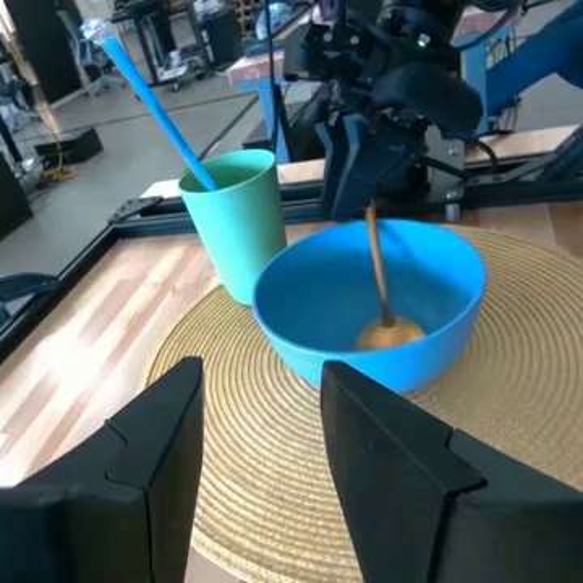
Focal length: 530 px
Input: How long is a straight line from the fingertips to the bowl located at x=314, y=293?
Output: 12.0 inches
Input: Need depth of the green cup located at x=237, y=211 from the camera.
Output: 16.5 inches
Input: Does the extended centerline of the gripper come within 0.45 inches of the green cup located at x=237, y=211? True or false?
Output: false
